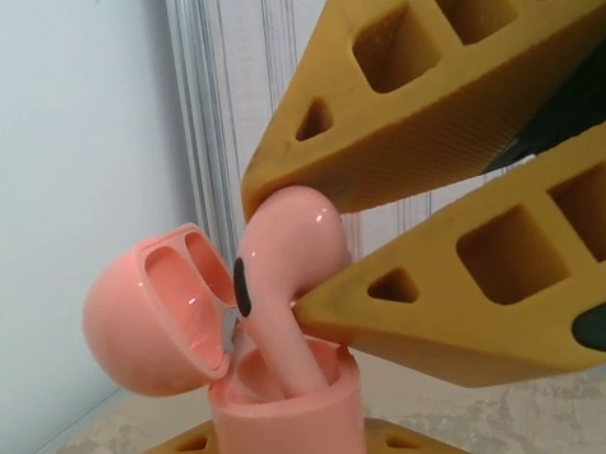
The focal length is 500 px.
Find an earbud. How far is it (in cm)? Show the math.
Location: (294, 240)
Endpoints: (273, 370), (303, 186)
Apparent span = √((303 - 273)² + (370 - 186)²) = 186 px
Real span ≈ 2.5 cm
Distance from the camera = focal length · real span / apparent span = 500 · 2.5 / 186 = 6.7 cm
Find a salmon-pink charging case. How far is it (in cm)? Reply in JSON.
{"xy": [155, 309], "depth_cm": 5.8}
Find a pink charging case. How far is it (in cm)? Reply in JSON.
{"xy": [291, 453], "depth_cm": 6.0}
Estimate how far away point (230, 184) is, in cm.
84.2
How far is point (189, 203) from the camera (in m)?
0.919
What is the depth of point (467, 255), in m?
0.071
